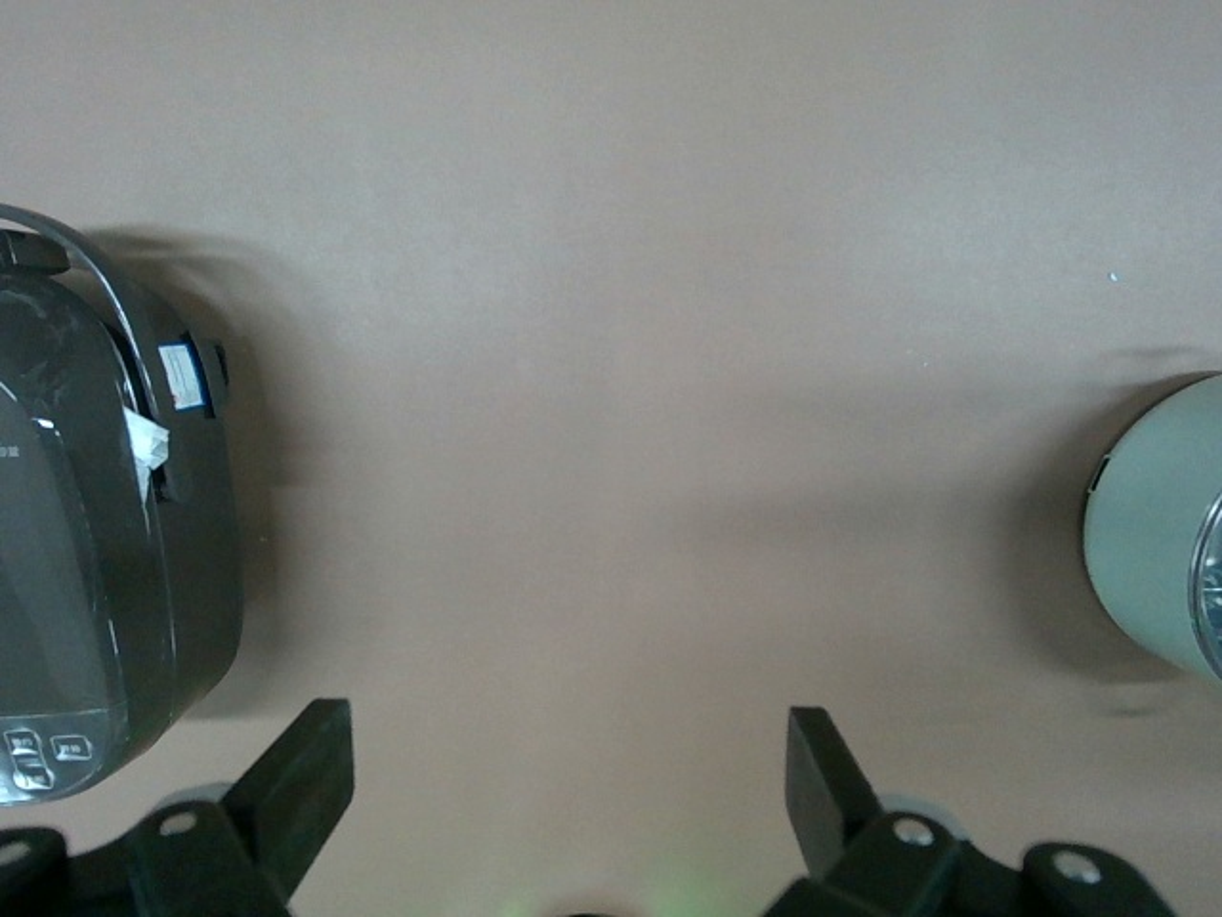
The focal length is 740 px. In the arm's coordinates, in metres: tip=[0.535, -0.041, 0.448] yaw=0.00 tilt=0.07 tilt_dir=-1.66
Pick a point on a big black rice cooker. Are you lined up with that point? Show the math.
Big black rice cooker: pixel (96, 554)
Where the gripper would land: (608, 453)
Error right in the image: about -0.306 m
Error up in the image: about -0.030 m
Image right, in the arm's axes = (cos(yaw), sin(yaw)) = (cos(0.00), sin(0.00)) = (1.000, 0.000)
Image up, in the arm's axes = (-sin(yaw), cos(yaw)) = (0.000, 1.000)
Move = error right * image right + error up * image up = -0.306 * (1.000, 0.000) + (-0.030) * (0.000, 1.000) = (-0.306, -0.030) m
New position = tip + move = (0.535, -0.041) + (-0.306, -0.030) = (0.229, -0.071) m
Length of the move = sqrt((-0.306)^2 + (-0.030)^2) = 0.307 m
Lined up (within 0.02 m)? 0.307 >= 0.02, so no
